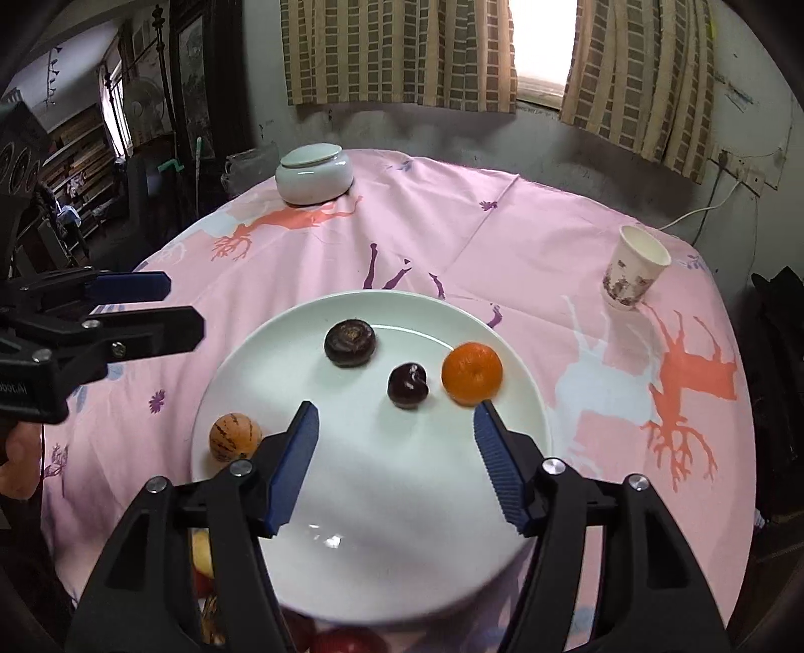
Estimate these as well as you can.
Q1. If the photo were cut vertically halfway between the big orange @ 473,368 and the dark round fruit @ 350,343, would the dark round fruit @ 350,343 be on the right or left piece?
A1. left

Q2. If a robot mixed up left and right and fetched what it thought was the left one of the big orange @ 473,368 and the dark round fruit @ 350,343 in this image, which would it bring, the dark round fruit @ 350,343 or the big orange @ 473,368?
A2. the big orange

